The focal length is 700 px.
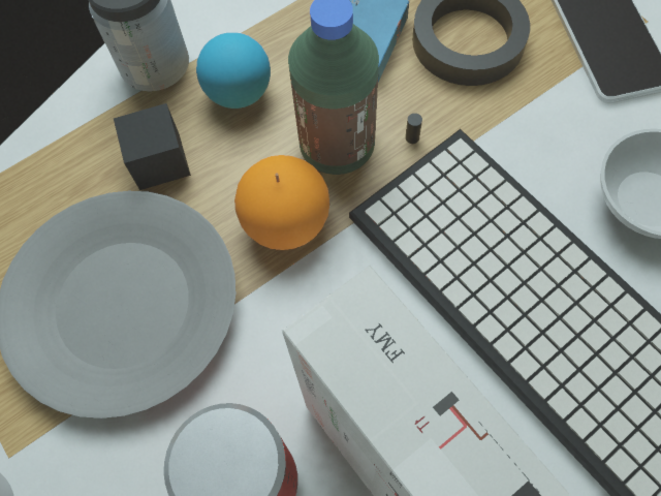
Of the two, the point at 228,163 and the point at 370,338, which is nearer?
the point at 370,338

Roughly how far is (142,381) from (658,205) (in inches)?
17.83

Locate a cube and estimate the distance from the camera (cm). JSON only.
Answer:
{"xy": [151, 147], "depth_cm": 58.6}

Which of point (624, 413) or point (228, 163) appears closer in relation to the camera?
point (624, 413)

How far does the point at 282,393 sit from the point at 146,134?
9.62 inches

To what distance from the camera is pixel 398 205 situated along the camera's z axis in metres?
0.590

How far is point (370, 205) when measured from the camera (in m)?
0.595

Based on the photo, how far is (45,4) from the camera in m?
0.988

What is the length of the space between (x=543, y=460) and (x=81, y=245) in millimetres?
411

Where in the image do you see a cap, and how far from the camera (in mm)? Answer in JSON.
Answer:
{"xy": [413, 128], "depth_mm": 611}

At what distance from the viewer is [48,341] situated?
56.1cm

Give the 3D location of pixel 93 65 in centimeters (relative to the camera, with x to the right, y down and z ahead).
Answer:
(-23.1, -17.8, 68.2)

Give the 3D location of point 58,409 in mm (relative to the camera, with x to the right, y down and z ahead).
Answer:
(-205, 121, 526)

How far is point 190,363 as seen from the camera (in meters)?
0.541

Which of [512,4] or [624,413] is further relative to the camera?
[512,4]

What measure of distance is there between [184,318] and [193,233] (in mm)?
73

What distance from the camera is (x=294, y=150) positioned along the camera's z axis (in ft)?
2.085

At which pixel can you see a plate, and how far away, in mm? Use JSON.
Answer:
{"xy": [115, 304], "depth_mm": 576}

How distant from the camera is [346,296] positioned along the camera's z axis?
1.191ft

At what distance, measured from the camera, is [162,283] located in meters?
0.582
